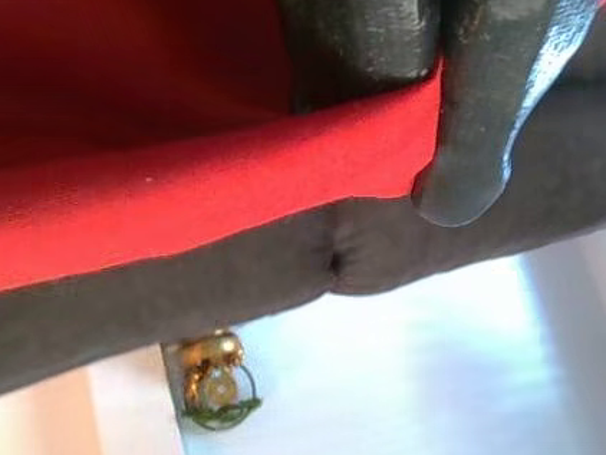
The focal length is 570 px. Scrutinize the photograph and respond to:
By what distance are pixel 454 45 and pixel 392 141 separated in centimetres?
1.4

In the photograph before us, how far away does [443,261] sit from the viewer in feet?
2.317

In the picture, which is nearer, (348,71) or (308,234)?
(348,71)

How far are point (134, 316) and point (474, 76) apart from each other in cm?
57.6

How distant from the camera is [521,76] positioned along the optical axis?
60 millimetres

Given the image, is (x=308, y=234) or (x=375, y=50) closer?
(x=375, y=50)

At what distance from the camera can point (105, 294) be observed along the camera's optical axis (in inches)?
22.92

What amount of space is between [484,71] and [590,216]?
0.800 m

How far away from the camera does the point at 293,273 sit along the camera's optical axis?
64.8cm

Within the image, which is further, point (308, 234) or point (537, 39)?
point (308, 234)

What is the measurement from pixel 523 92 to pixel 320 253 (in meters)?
0.599

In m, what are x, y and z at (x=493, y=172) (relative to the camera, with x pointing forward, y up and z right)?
(0.080, 0.008, 0.027)

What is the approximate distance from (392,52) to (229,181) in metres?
0.022

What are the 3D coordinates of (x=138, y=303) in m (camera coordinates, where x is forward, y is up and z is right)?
(0.592, -0.077, -0.165)

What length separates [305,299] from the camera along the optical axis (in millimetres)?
667

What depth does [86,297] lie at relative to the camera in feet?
1.894

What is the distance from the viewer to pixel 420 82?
60mm

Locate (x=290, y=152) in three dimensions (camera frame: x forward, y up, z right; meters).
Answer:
(0.061, 0.008, -0.001)

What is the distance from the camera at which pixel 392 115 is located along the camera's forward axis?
2.44 inches

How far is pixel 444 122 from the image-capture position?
66 millimetres

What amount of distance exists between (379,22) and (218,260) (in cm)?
57.1
